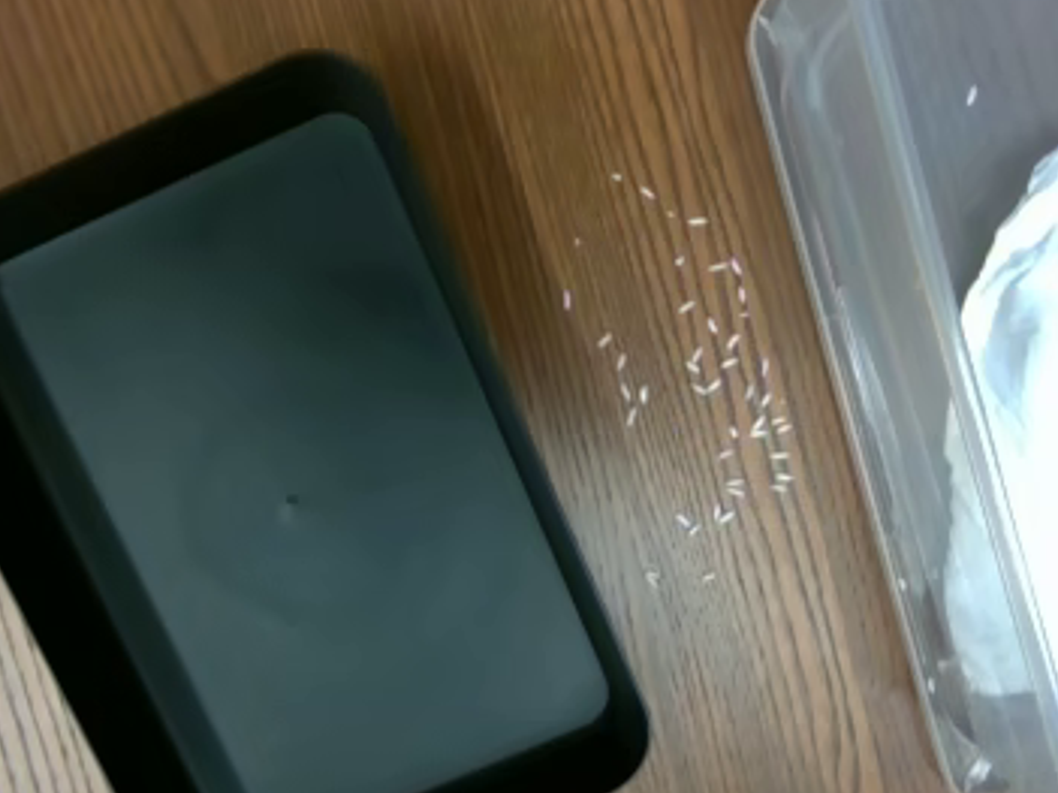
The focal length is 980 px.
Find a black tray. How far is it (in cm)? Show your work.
Pixel: (209, 390)
Endpoints: (21, 607), (506, 400)
Span in pixels = sqrt((506 - 21)^2 + (607 - 400)^2) = 527 px
Actual span ≈ 19.1 cm
Depth = focal length * actual span / span in pixels = 980 * 19.1 / 527 = 35.5 cm
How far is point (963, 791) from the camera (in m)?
0.385
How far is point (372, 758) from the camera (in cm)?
38.9
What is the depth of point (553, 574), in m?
0.375
